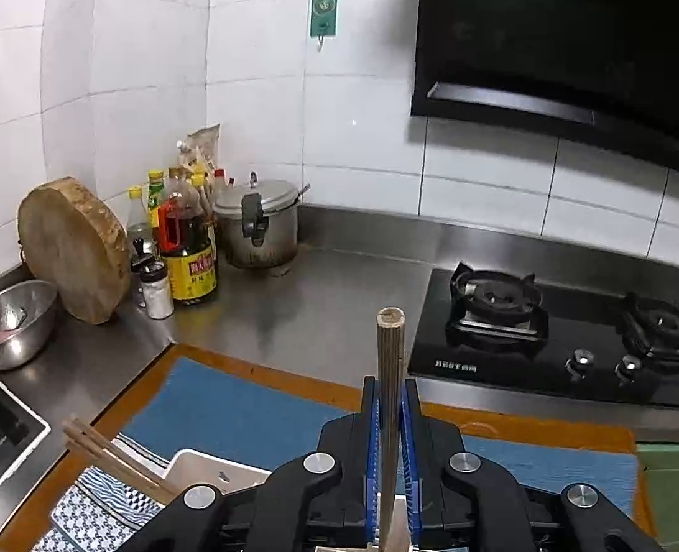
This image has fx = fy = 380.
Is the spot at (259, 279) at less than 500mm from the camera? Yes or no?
no
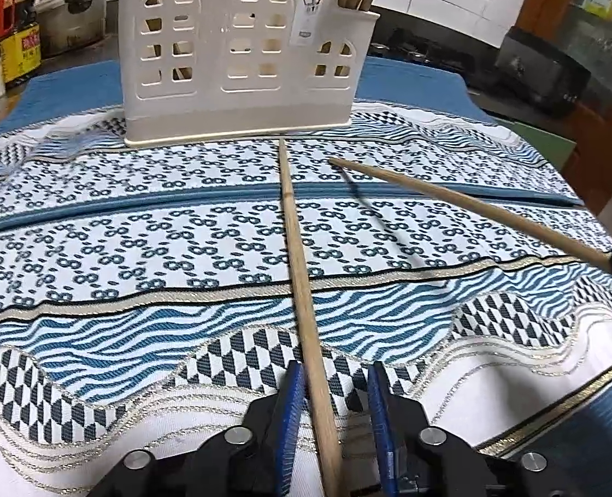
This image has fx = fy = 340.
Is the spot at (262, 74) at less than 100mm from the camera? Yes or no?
no
